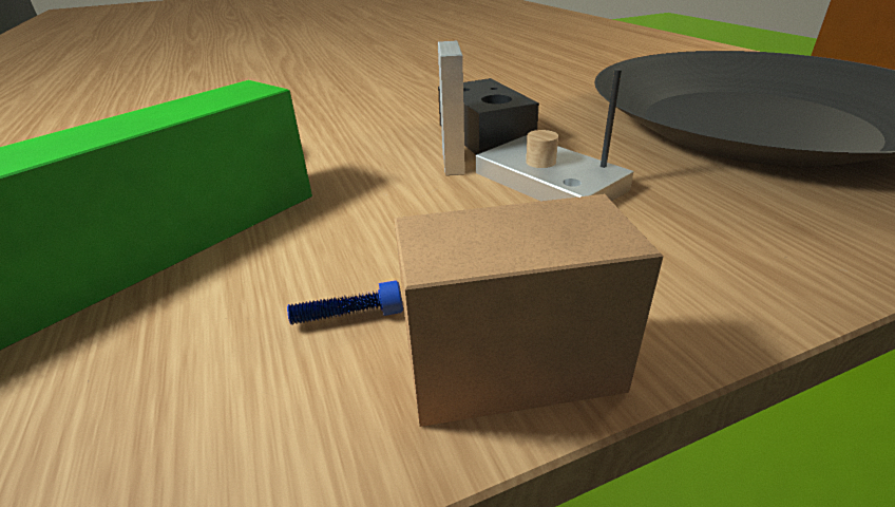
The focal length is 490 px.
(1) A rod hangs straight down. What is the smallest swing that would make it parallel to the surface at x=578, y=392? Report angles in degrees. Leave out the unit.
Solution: 0
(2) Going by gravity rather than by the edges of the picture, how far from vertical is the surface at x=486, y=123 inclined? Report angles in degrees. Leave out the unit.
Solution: 0
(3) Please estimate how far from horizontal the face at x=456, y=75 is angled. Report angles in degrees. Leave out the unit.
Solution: 90
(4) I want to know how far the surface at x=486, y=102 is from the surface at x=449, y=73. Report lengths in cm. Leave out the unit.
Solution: 7.1
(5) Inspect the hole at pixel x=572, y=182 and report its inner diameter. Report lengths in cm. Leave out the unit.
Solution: 1.1
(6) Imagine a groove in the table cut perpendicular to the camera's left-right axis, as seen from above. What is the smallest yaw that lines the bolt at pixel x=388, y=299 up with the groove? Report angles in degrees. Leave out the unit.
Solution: 79
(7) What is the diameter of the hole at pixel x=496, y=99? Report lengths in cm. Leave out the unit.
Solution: 2.4
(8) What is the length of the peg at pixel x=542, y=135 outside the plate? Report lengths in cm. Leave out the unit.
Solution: 1.9
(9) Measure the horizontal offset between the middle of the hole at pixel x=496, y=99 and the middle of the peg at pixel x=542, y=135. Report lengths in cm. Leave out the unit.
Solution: 7.9
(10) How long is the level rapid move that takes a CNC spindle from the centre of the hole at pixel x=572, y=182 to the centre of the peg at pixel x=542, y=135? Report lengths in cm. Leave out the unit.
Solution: 3.6
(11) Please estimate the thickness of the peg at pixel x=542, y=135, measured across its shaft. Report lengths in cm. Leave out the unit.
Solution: 2.0
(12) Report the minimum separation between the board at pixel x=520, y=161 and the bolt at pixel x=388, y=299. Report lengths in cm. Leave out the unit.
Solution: 12.7
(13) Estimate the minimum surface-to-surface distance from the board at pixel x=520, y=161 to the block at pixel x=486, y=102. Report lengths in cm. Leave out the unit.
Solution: 0.7
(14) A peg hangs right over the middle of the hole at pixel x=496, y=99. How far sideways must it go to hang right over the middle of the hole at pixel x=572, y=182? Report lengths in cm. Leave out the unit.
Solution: 11.5
